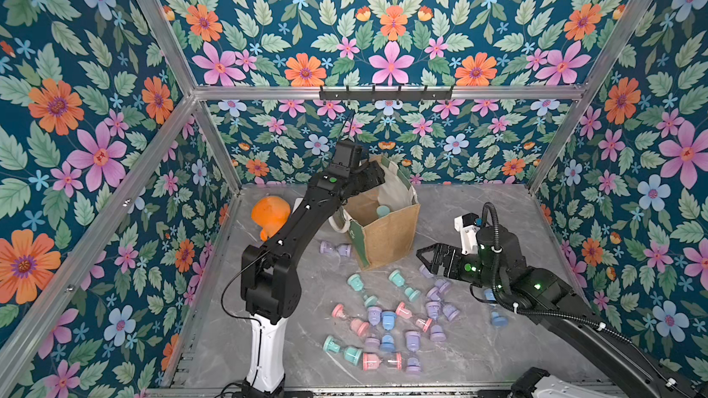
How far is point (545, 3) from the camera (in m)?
0.780
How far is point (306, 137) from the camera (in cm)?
109.3
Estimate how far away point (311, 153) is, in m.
1.145
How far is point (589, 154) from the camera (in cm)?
96.5
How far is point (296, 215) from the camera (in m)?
0.600
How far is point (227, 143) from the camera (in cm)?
111.2
